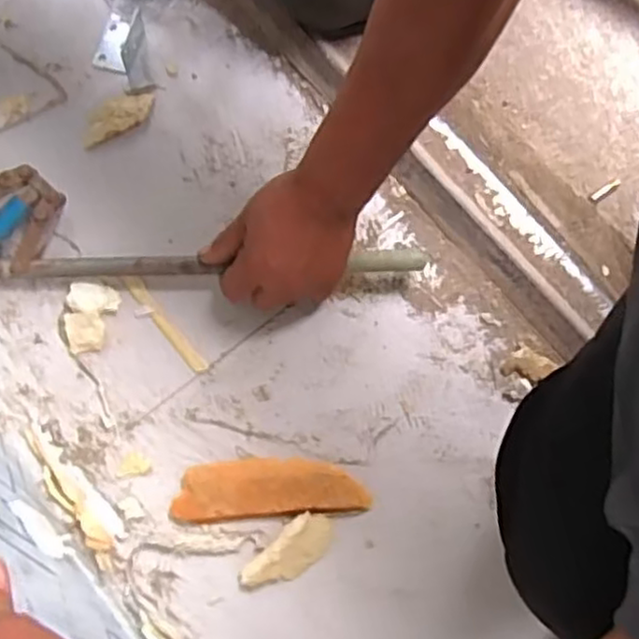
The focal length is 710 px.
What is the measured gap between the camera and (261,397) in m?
0.58

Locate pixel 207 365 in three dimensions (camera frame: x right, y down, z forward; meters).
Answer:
(-0.091, 0.037, 0.587)

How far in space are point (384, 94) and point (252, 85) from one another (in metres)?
0.25

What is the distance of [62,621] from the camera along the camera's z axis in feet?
1.39

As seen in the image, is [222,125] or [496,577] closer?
[496,577]

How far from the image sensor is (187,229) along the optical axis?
2.013 ft

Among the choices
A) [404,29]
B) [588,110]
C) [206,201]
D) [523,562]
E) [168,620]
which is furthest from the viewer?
[588,110]

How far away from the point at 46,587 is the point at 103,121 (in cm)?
37.4

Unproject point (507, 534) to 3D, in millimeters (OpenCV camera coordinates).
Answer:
(116, 132, 451)

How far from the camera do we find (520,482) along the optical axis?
1.515 feet

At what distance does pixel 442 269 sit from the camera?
0.60 m

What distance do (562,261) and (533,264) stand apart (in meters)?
0.03

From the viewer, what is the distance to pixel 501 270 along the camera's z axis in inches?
23.78

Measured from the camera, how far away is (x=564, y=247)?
62.8 cm

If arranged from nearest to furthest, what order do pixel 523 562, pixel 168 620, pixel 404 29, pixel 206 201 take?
pixel 404 29, pixel 523 562, pixel 168 620, pixel 206 201

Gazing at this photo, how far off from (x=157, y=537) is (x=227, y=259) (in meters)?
0.22

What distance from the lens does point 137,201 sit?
0.61m

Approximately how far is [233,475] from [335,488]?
0.08m

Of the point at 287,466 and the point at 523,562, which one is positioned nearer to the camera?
the point at 523,562

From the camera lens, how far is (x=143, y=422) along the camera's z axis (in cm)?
57.7

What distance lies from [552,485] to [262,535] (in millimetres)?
222

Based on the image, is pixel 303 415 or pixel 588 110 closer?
pixel 303 415

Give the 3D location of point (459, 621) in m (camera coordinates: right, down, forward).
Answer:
(0.105, 0.226, 0.555)
